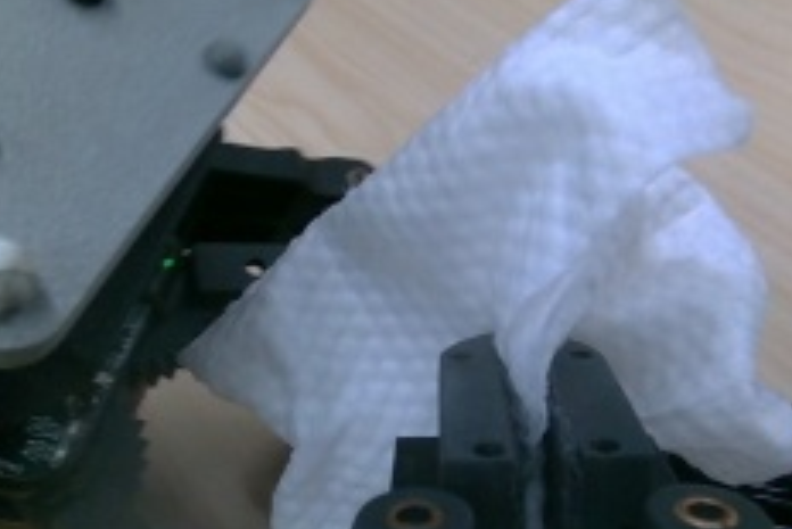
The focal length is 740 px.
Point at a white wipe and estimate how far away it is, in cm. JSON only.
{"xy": [534, 230], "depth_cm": 9.6}
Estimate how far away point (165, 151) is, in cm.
7.0
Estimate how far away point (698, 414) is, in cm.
9.5
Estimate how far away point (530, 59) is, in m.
0.097
